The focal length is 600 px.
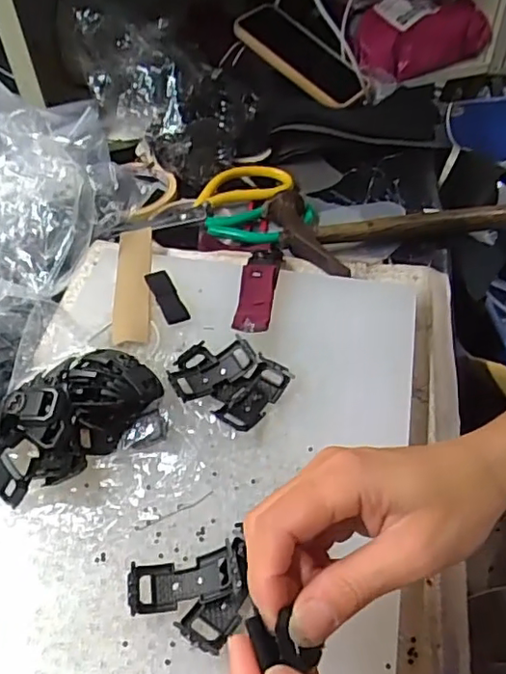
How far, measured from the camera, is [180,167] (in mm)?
630

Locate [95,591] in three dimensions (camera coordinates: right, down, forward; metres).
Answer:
(-0.085, 0.137, 0.317)

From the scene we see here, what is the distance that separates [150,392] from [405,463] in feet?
0.62

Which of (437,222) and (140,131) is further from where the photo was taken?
(140,131)

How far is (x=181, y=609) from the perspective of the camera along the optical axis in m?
0.31

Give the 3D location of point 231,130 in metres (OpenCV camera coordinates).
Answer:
(-0.022, -0.217, 0.634)

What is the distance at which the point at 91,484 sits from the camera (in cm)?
35.8

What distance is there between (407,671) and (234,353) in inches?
8.42

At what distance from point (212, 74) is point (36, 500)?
21.03 inches

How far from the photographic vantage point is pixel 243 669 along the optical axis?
210mm

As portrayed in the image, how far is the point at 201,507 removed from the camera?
1.141 ft

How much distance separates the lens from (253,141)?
2.081ft

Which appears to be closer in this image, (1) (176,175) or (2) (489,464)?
(2) (489,464)

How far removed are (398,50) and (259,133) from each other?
9.05 inches

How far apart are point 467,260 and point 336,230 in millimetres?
140

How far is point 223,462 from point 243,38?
536 mm

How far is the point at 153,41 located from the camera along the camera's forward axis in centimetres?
64.9

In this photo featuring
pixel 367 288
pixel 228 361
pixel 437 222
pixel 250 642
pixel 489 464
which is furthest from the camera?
pixel 437 222

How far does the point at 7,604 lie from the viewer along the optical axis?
0.31m

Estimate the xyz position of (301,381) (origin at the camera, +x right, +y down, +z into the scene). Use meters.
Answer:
(0.033, 0.031, 0.410)

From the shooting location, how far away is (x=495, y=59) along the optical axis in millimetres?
770

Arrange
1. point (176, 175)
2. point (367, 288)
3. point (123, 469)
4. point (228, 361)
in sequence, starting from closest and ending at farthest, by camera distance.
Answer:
point (123, 469)
point (228, 361)
point (367, 288)
point (176, 175)

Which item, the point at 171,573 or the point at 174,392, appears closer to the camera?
the point at 171,573
